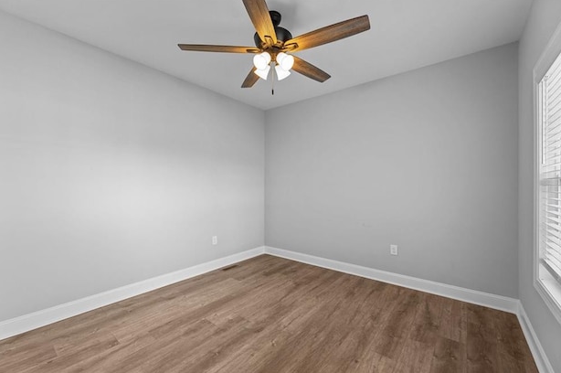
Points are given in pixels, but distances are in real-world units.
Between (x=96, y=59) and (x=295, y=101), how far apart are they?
2626 millimetres

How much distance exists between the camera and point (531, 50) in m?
1.87

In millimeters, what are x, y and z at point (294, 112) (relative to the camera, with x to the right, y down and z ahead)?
(231, -1228, 3959)

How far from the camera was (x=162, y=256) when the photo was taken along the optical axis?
9.50 ft

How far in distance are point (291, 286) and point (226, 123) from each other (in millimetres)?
2562

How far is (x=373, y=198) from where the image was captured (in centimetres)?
316

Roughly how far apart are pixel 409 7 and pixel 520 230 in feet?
7.13

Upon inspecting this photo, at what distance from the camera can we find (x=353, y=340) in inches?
74.0

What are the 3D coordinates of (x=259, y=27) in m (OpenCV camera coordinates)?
(-0.15, -1.07, 1.61)

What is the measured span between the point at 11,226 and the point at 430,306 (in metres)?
3.88

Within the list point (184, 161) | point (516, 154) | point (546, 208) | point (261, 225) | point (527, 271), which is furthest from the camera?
point (261, 225)

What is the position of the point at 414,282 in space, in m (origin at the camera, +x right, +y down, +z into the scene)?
(1.59, 1.14, 2.81)

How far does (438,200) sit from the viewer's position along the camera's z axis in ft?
8.82

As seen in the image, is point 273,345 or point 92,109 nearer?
point 273,345

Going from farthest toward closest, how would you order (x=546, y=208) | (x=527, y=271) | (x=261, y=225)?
1. (x=261, y=225)
2. (x=527, y=271)
3. (x=546, y=208)

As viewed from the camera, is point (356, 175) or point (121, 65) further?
point (356, 175)

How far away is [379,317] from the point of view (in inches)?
86.9

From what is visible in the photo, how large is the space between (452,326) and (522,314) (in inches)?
24.5

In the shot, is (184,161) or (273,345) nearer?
(273,345)

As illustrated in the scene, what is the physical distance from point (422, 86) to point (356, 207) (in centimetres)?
166

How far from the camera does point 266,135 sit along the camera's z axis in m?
4.34

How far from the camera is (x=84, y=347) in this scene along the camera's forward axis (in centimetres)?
177

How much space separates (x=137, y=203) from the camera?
106 inches
